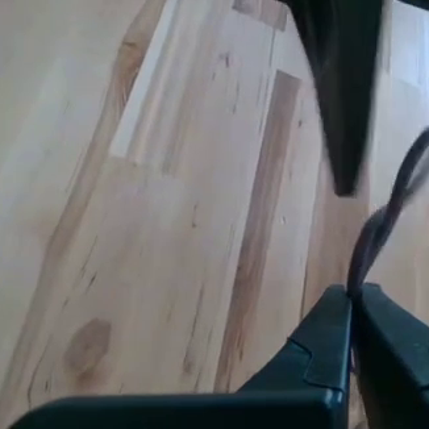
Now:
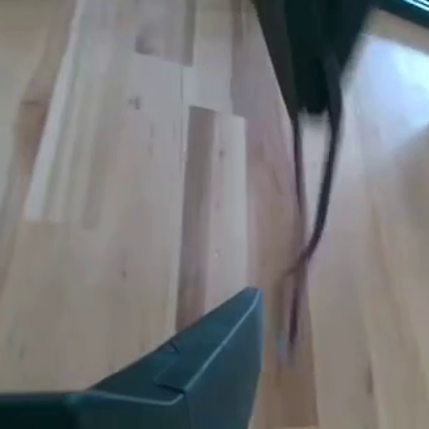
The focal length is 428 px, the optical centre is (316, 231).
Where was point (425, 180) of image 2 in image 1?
out of view
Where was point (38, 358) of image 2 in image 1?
[105, 289]
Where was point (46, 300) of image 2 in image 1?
[120, 236]
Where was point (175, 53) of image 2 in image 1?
[270, 15]
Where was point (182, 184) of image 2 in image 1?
[259, 147]
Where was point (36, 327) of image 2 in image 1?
[107, 259]
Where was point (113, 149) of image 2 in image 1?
[200, 101]
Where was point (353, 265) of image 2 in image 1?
[412, 257]
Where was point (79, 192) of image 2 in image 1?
[163, 138]
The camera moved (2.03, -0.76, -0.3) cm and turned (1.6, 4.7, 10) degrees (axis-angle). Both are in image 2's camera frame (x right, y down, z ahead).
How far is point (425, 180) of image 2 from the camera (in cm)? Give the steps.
In image 1: out of view, so can't triangulate
Depth ≈ 40.7 cm
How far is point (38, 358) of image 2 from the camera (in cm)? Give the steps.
In image 1: (105, 289)
Lens distortion: small
Corrected for the turn = (105, 289) rotated by (-1.6, -4.7, -10) degrees = (74, 345)
Shift in x = 74 - 38 = 36 px
Pixels from centre = 74 - 316 = -242 px
Depth = (focal length * move right - pixels from centre * move ahead) / shift = (428 * 2.03 - (-242) * (-0.3)) / 36 = (868.84 - 72.6) / 36 = 796.24 / 36 = 22.1 cm
